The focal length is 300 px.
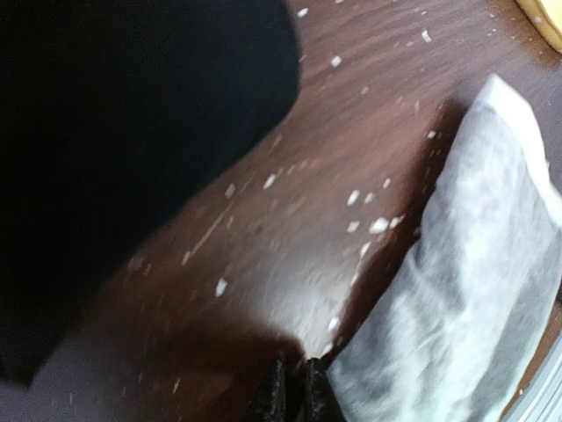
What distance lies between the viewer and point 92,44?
74 mm

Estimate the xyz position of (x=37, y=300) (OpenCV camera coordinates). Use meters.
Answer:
(-0.083, 0.027, 0.071)

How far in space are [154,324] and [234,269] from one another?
0.03 meters

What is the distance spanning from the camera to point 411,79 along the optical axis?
11.4 centimetres

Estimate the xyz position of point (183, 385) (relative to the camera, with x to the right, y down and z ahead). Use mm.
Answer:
(-36, 57, 86)

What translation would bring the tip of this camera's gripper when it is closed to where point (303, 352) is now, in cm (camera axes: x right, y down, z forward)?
(0.4, -0.5, 0.4)

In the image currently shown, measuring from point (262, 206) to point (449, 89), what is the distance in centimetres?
10.9

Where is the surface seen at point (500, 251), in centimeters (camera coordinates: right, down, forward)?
(8.5, 1.3, 9.8)

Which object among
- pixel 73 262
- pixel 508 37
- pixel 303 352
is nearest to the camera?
pixel 73 262

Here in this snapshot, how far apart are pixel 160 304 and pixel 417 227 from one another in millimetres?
100

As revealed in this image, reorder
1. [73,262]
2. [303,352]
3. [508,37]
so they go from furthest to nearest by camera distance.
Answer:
[508,37], [303,352], [73,262]

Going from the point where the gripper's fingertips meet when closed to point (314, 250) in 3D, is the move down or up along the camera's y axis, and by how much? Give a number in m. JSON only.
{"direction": "up", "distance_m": 0.042}

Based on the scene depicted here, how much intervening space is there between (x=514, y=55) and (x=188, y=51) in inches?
8.41

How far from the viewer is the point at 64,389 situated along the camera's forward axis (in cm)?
7.2

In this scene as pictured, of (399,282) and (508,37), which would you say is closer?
(399,282)

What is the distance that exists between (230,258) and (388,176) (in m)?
0.07

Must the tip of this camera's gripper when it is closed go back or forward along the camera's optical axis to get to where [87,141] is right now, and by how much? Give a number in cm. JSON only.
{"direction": "back", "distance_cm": 1.7}

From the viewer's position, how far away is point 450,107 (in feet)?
0.40

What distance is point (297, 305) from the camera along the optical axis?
9.7 centimetres

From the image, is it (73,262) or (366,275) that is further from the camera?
(366,275)

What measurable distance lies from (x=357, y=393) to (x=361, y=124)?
96 millimetres

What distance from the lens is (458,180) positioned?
9.4 cm

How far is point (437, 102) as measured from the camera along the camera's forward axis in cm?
11.9

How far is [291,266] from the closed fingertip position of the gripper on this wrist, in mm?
37

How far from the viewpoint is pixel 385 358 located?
85mm

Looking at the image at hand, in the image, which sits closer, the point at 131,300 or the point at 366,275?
the point at 131,300

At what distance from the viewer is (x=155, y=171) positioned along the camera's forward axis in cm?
8.5
